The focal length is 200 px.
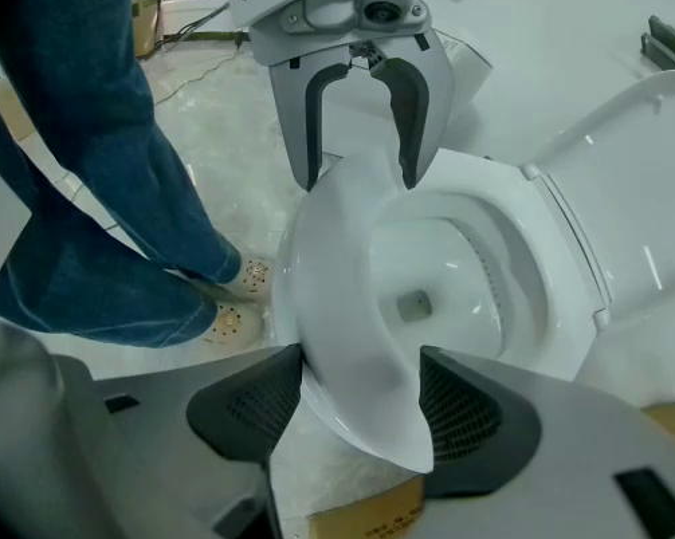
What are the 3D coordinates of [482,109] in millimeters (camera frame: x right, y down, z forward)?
(602, -670, 563)

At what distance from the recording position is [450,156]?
0.675 feet

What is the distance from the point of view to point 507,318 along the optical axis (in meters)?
0.293

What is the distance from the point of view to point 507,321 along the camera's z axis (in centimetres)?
29.2

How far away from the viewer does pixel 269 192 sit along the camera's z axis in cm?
64.1

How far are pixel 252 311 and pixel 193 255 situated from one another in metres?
0.221

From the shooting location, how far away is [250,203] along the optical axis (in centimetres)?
60.9

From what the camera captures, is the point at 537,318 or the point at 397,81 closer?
the point at 397,81

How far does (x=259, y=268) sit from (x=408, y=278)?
0.359m

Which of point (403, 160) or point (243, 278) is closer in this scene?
point (403, 160)

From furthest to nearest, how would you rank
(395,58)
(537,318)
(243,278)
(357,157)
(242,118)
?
(242,118) → (243,278) → (537,318) → (357,157) → (395,58)

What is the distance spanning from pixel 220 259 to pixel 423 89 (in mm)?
418

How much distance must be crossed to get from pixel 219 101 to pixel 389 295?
1178mm

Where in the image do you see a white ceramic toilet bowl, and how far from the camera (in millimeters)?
[469,260], 364 millimeters

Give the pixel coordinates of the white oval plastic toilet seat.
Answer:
(348,301)

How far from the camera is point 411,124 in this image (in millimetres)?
107

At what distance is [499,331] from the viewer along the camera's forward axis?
30.4cm

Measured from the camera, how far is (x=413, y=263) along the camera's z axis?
383 millimetres

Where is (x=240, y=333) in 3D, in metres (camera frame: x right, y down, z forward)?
(-0.227, 0.151, 0.456)
